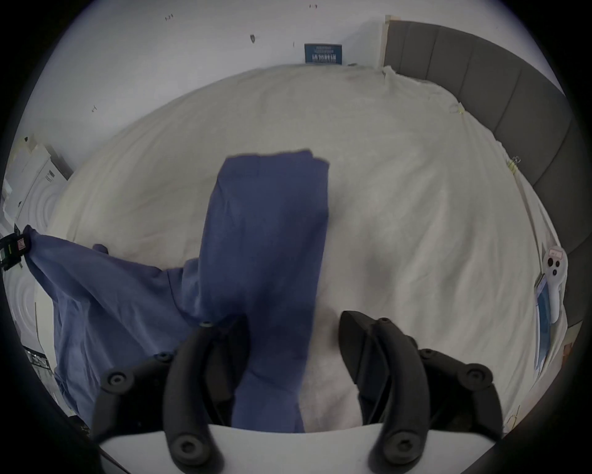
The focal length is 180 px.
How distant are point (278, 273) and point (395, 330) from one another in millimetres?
88

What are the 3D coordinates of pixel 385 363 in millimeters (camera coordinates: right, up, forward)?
(37, -52, 54)

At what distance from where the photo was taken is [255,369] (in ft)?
0.326

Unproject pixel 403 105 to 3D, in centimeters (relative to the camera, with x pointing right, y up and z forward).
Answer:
(20.4, 25.0, 22.8)

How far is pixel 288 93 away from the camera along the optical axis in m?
0.267

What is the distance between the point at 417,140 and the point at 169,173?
1.100 feet

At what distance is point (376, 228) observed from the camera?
0.422ft

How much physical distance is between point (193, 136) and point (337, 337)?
12.53 inches

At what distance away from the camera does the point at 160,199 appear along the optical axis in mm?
162

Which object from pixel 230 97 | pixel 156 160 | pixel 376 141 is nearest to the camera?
pixel 376 141

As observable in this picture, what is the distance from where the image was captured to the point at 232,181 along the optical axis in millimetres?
160

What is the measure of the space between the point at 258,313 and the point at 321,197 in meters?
0.106

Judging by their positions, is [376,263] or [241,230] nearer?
[376,263]

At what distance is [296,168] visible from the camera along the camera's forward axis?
166mm

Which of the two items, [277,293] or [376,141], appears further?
[376,141]

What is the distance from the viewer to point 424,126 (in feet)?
0.633

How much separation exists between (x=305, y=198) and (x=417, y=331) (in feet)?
0.456

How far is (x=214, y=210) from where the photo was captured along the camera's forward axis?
0.478 feet

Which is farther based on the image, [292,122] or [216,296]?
[292,122]

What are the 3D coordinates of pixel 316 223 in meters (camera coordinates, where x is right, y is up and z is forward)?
(0.016, 0.011, 0.138)

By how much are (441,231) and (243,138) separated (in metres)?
0.243

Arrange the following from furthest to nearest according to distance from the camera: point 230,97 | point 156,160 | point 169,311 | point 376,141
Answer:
point 230,97 > point 156,160 > point 376,141 > point 169,311

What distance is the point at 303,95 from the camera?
25.4cm
